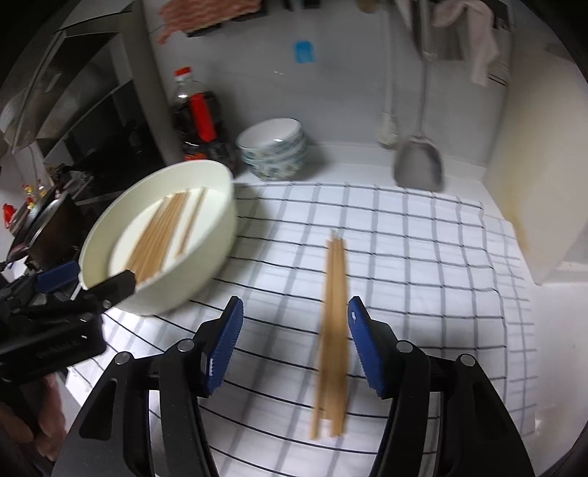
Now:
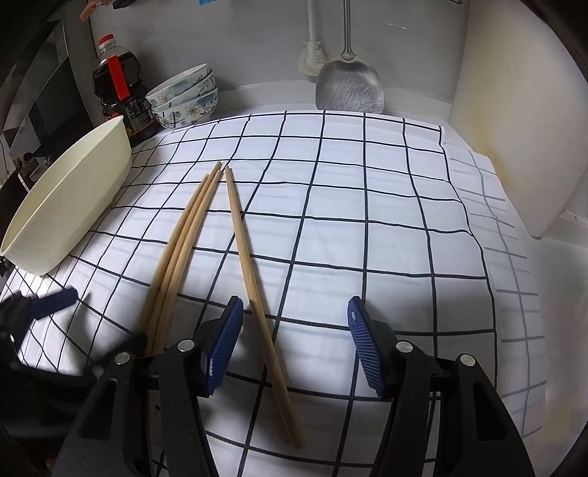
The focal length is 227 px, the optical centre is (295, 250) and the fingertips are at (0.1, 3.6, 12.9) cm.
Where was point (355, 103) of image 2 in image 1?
[423, 179]
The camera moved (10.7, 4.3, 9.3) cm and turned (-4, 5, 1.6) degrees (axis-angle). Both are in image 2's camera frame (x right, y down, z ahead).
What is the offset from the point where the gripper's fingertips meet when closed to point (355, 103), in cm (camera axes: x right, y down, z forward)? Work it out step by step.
Same point in image 1: (423, 179)
Lens distortion: too large to triangulate
Depth: about 24.0 cm
Right of the camera: about 7.8 cm
Down from the camera: about -19.0 cm
Offset = (right, down, depth) - fingertips = (7.8, -19.0, 24.0) - (0.1, 3.6, 12.9) = (7.7, -22.6, 11.1) cm
If I closed now, would that point be between the fingertips? no
